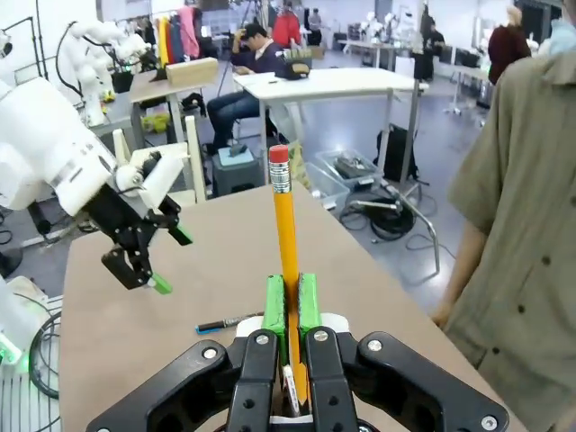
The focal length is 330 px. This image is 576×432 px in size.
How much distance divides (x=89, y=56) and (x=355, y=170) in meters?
2.097

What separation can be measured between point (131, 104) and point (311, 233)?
6.639 feet

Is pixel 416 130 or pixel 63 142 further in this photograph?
pixel 416 130

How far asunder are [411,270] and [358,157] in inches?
42.48

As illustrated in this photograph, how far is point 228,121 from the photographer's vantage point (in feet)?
8.393

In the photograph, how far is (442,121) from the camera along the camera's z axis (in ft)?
12.546

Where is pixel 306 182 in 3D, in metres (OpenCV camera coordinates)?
(0.127, -0.290, 2.313)

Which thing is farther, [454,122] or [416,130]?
[454,122]

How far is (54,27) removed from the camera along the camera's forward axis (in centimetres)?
155.9

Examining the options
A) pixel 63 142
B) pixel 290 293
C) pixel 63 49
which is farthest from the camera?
pixel 63 49

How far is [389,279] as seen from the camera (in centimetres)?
55.2

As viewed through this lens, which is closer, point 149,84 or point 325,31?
point 149,84

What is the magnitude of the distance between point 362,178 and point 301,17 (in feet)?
12.836

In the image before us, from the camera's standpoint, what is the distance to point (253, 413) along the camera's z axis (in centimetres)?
7.1

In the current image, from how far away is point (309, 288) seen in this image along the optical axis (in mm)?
131

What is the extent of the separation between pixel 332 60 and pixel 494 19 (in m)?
2.834

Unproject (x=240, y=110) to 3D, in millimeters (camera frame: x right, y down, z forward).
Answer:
(-394, -928, 2562)

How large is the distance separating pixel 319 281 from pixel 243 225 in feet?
0.726

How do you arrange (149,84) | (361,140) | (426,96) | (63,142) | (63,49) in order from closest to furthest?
(63,142)
(63,49)
(149,84)
(361,140)
(426,96)

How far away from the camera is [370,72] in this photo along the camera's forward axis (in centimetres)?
213.6

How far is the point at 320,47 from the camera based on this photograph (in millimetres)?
5005

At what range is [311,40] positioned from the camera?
4872mm

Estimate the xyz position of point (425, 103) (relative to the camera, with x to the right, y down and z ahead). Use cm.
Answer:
(208.1, -182.7, 444.8)
